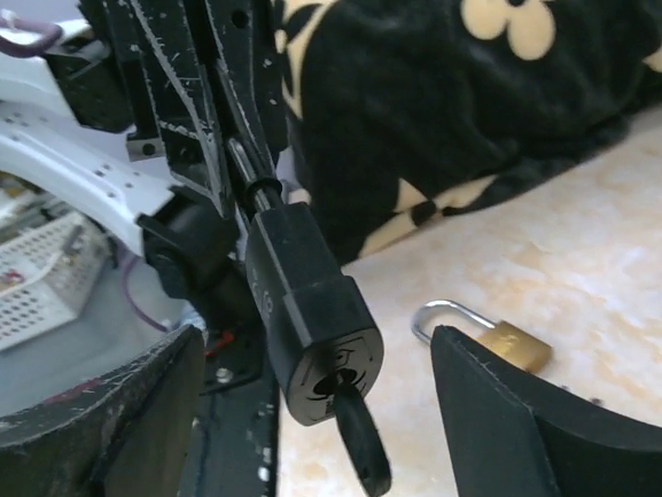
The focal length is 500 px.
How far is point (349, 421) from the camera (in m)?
0.126
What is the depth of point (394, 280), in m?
0.486
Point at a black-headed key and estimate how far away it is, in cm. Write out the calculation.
Position in the image: (361, 447)
Edges: (340, 385), (382, 494)
Size in the image = sqrt((382 - 340)^2 + (494 - 385)^2) = 117 px
True size ≈ 2.8 cm
Distance from the camera = focal length * true size / size in the image = 500 * 2.8 / 117 = 12.0 cm
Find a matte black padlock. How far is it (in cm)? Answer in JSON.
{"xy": [314, 299], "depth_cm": 12.4}
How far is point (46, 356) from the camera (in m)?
0.659
